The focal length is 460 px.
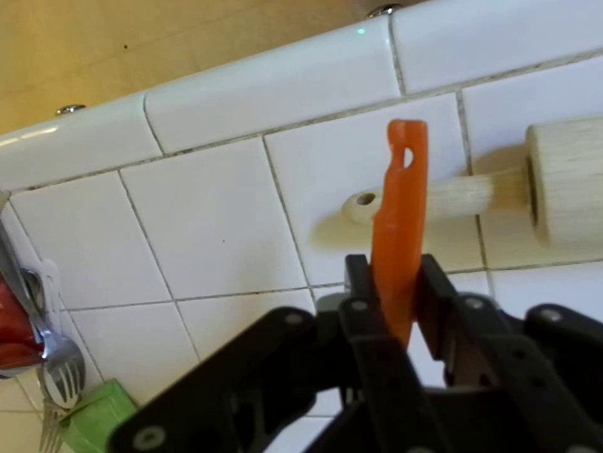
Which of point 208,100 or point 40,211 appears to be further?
point 40,211

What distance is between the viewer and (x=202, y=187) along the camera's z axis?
0.991 ft

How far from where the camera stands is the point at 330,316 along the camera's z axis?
0.130m

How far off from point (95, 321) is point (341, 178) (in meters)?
0.255

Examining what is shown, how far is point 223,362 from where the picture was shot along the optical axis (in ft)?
0.337

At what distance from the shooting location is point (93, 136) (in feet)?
1.029

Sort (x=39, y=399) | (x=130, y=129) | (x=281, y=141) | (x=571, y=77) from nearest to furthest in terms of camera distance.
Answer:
1. (x=571, y=77)
2. (x=281, y=141)
3. (x=130, y=129)
4. (x=39, y=399)

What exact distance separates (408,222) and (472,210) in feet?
0.253

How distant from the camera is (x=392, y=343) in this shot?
101 millimetres

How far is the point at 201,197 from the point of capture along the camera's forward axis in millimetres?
306

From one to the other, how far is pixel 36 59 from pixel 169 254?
1599mm

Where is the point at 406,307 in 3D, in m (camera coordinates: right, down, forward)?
(0.036, 0.028, 0.158)

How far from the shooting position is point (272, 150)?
0.904 ft

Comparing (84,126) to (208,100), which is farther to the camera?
(84,126)

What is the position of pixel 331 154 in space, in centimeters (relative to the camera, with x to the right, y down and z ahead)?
(1.8, -4.1, 26.5)

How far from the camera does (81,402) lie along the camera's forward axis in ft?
1.350

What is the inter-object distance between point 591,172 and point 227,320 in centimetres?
25.2

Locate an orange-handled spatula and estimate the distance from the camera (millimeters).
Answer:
(401,219), 153 millimeters
